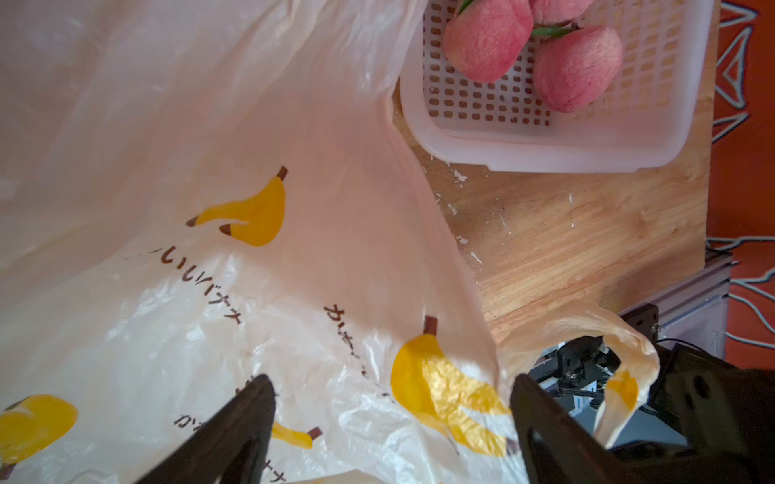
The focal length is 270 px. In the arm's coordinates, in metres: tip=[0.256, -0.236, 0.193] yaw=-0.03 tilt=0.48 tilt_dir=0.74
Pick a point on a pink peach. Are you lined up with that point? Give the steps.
Pink peach: at (579, 59)
Going straight down, the gripper lands at: (328, 266)
Gap right in the picture ~ 0.210 m
Gap up in the picture ~ 0.170 m
Picture right, in the arm's axes = (cos(yaw), sin(yaw)) = (cos(-0.03), sin(-0.03)) = (1.000, -0.030)
Picture up, in the arm's axes = (-sin(yaw), cos(yaw)) = (0.030, 1.000)
Move = gap right * picture right + gap up * picture up = 0.210 * (1.000, -0.030) + 0.170 * (0.030, 1.000) = (0.215, 0.164) m
Goal = tip + move = (0.256, -0.236) + (0.215, 0.164) = (0.471, -0.072) m
Distance to move = sqrt(0.215**2 + 0.164**2) = 0.270 m
Lined up (within 0.02 m)? 0.270 >= 0.02, so no
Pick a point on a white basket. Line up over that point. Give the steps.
White basket: at (491, 125)
Going straight down, the gripper lands at: (328, 266)
Gap right in the picture ~ 0.167 m
Gap up in the picture ~ 0.128 m
Picture right, in the arm's axes = (cos(yaw), sin(yaw)) = (cos(-0.03), sin(-0.03)) = (1.000, -0.030)
Picture up, in the arm's axes = (-sin(yaw), cos(yaw)) = (0.030, 1.000)
Move = gap right * picture right + gap up * picture up = 0.167 * (1.000, -0.030) + 0.128 * (0.030, 1.000) = (0.171, 0.123) m
Goal = tip + move = (0.256, -0.236) + (0.171, 0.123) = (0.427, -0.113) m
Distance to move = sqrt(0.171**2 + 0.123**2) = 0.211 m
Already lined up (within 0.02 m)? 0.211 >= 0.02, so no
